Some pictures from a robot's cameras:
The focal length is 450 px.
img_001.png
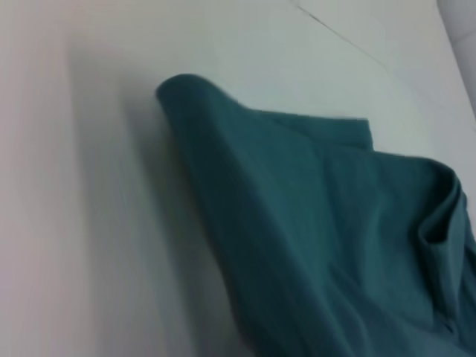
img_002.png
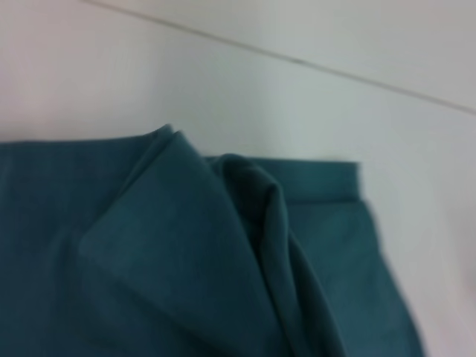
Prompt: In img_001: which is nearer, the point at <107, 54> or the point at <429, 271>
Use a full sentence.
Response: When the point at <107, 54> and the point at <429, 271> are compared by distance to the camera, the closer is the point at <107, 54>.

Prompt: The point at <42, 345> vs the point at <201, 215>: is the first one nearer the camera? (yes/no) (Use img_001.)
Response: Yes

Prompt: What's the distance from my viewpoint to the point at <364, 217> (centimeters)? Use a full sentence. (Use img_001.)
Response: Measured from the camera, the point at <364, 217> is 34.4 centimetres away.

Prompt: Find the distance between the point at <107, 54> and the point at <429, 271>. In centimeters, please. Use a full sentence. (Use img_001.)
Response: The estimated distance from the point at <429, 271> to the point at <107, 54> is 32.0 centimetres.

